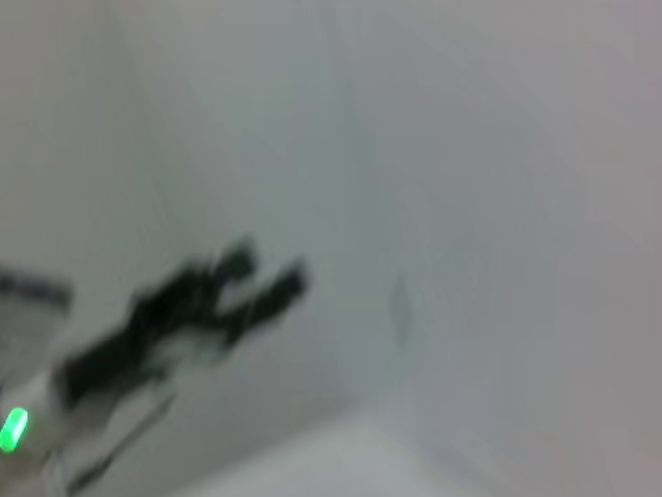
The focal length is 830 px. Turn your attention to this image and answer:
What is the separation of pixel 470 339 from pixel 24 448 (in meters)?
0.366

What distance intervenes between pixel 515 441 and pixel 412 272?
0.551 feet

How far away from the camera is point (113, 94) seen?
1075mm

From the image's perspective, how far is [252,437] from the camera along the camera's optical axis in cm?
110.6

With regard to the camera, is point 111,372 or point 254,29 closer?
point 111,372

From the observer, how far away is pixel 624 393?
0.548 m

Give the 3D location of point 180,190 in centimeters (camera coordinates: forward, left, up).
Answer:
(112.7, 20.5, 8.0)

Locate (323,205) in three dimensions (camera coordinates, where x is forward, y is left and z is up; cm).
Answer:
(87.4, 0.8, 4.6)

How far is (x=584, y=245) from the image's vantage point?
534mm

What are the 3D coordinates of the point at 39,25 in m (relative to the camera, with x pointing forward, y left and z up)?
(1.026, 0.364, 0.278)

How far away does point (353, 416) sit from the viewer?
1.026 m

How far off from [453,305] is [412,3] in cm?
25.2

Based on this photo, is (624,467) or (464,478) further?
(464,478)

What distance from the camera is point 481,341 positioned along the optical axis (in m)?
0.688

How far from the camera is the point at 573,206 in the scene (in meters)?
0.531

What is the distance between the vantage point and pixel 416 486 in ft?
2.888

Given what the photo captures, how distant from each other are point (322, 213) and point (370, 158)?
148 millimetres

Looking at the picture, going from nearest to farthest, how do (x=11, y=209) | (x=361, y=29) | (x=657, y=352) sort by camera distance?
1. (x=657, y=352)
2. (x=361, y=29)
3. (x=11, y=209)

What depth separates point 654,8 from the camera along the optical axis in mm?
424

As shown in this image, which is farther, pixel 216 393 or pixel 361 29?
pixel 216 393

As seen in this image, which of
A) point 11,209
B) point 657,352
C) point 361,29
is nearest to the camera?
point 657,352

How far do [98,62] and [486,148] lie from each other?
2.123ft

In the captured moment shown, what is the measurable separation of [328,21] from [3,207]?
20.36 inches
